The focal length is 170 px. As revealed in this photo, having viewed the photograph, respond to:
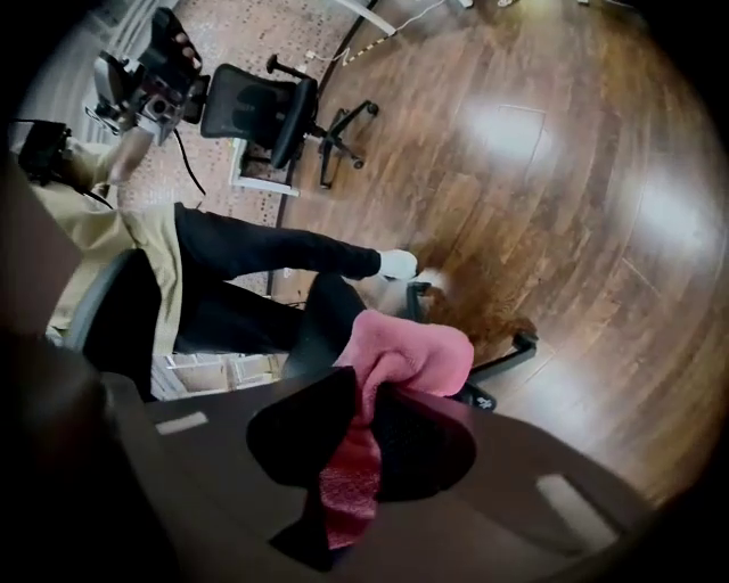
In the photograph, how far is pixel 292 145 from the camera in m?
0.670

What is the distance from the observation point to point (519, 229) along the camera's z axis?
1.229 ft

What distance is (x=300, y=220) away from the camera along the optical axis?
5.456 feet

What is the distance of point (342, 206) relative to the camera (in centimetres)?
104.0

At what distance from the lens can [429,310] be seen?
617 millimetres

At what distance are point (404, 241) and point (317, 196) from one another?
3.437ft

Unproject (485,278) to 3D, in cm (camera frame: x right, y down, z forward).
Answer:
(36.7, -2.1, 46.2)

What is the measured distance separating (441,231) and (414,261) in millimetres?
146

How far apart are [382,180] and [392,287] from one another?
531 millimetres

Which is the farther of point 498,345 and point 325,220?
point 325,220

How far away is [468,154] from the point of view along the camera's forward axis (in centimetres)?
45.3

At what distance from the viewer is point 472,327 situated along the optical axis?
0.497 metres

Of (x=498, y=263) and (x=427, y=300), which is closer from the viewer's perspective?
(x=498, y=263)

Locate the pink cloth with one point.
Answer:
[415,352]

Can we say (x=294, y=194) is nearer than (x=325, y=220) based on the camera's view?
No

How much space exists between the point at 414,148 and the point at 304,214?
124.3 centimetres

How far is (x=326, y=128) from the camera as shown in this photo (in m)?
1.213

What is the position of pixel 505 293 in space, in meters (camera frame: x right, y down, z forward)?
(0.406, 0.023, 0.419)
